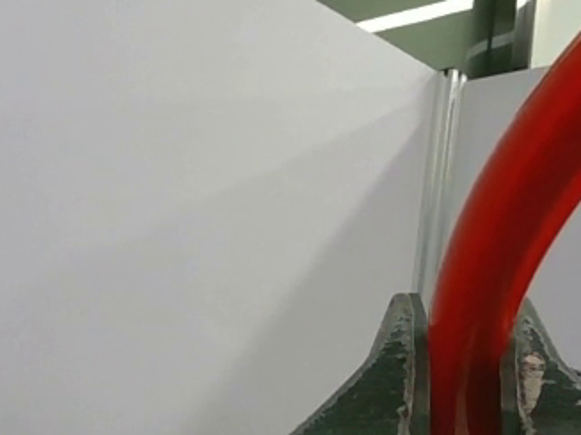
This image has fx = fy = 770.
The distance from the camera to the surface at 485,411 is 8.6 centimetres.
The distance from the camera to the surface at 15,29 is 70.0 centimetres.
The distance from the camera to the surface at 64,7 is 72.6 centimetres.
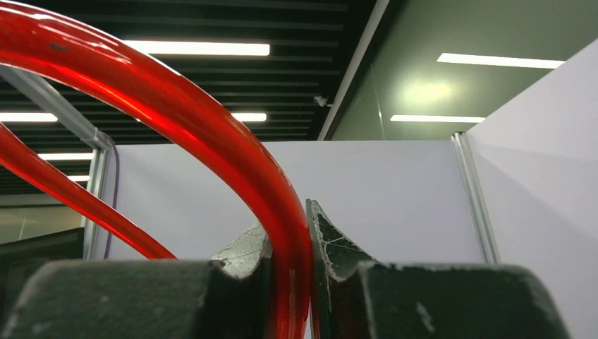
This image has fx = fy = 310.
The distance from the camera to the surface at 281,101 is 227.9 centimetres.
The distance from the camera to the surface at 535,318 is 3.1 centimetres.
The distance from the camera to the surface at 145,85 is 7.0 centimetres.
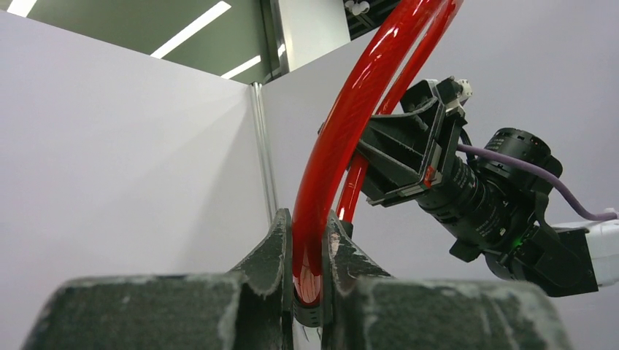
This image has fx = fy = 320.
The distance from the camera to the surface at 214,197 is 83.4 centimetres.
The distance from the camera to the surface at 543,260 is 29.0 centimetres.
The distance from the camera to the surface at 495,233 is 30.0 centimetres.
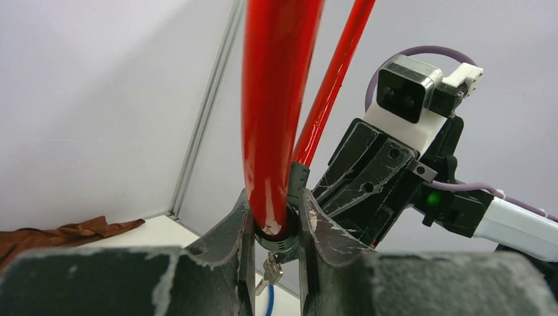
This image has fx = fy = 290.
The distance from the camera to the surface at 67,51 is 53.1 centimetres.
The distance from the camera to the surface at 396,248 is 73.5 centimetres.
The distance from the camera to the surface at 114,147 is 69.8 centimetres.
